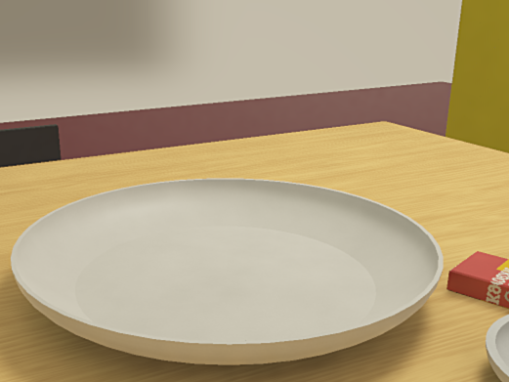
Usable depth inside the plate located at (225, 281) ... 3 cm
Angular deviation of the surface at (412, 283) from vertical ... 56 degrees
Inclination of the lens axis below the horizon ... 17 degrees
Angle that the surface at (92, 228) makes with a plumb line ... 55 degrees
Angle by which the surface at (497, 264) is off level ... 0 degrees
